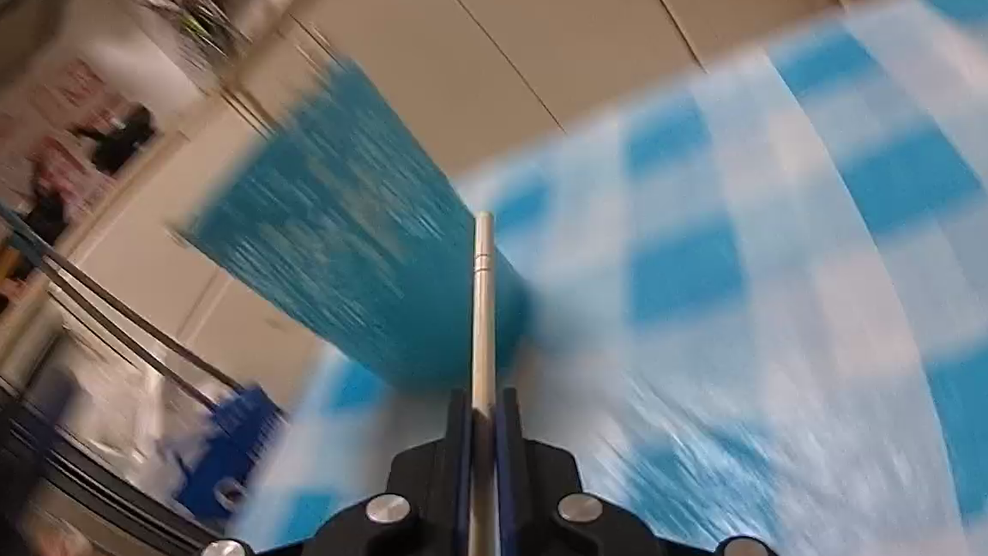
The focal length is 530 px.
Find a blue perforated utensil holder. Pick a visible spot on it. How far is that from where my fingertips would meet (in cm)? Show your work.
Where the fingertips would meet: pixel (488, 423), depth: about 12.9 cm
Blue perforated utensil holder: pixel (340, 220), depth: about 22.1 cm
Forward = object depth - fingertip depth = 22.1 - 12.9 = 9.2 cm
Right of the fingertips: about -6.3 cm
Down from the fingertips: about -6.1 cm
Total distance = sqrt(forward^2 + right^2 + down^2) = sqrt(9.2^2 + (-6.3)^2 + (-6.1)^2) = 12.7 cm
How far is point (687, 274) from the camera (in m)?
0.22
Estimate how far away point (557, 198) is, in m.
0.34
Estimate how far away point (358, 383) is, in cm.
35.1
